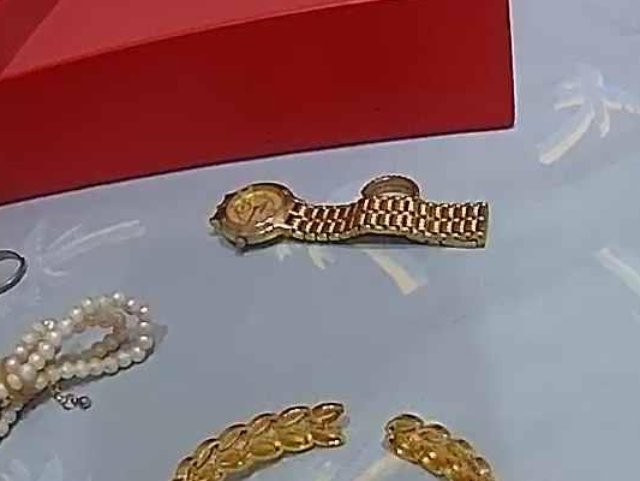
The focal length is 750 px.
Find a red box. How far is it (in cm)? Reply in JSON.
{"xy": [187, 33], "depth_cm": 20.2}
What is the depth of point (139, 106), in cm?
22.1
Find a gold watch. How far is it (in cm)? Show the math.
Pixel: (255, 217)
Edge pixels: (212, 214), (487, 210)
Span in pixels = sqrt((487 - 212)**2 + (214 - 210)**2) = 275 px
True span ~ 7.8 cm
Distance from the camera = focal length * true span / span in pixels = 750 * 7.8 / 275 = 21.3 cm
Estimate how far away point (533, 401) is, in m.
0.155
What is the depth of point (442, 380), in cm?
16.4
